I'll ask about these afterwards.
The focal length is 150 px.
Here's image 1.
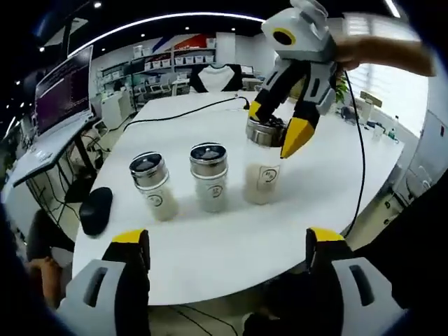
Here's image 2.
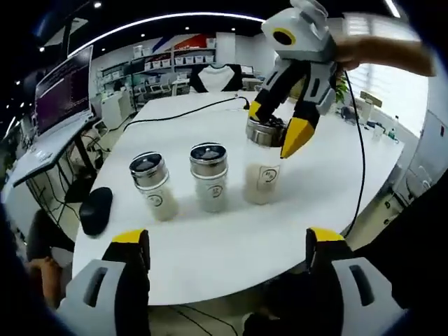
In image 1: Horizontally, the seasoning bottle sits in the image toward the left.
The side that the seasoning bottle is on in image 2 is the left.
